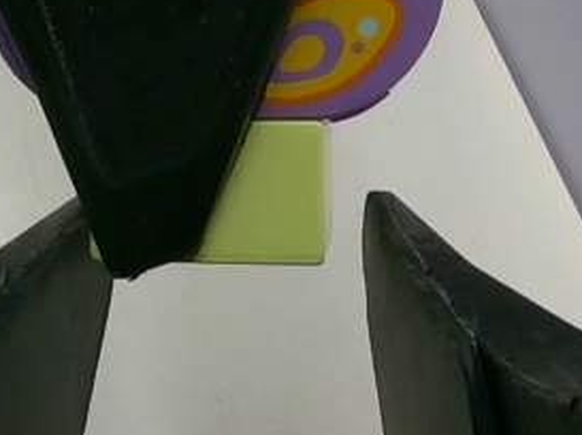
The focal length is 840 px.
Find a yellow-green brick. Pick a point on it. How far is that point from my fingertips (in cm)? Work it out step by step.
Where the fingertips would meet: at (236, 208), depth: about 14.9 cm
Yellow-green brick: at (276, 199), depth: about 11.0 cm
Ahead = object depth - fingertip depth = 11.0 - 14.9 = -3.9 cm
Right of the fingertips: about 0.7 cm
Down from the fingertips: about -0.6 cm
Total distance = sqrt(ahead^2 + right^2 + down^2) = sqrt((-3.9)^2 + 0.7^2 + (-0.6)^2) = 4.0 cm
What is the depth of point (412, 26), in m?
0.106
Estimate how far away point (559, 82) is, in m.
0.613
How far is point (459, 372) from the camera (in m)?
0.073
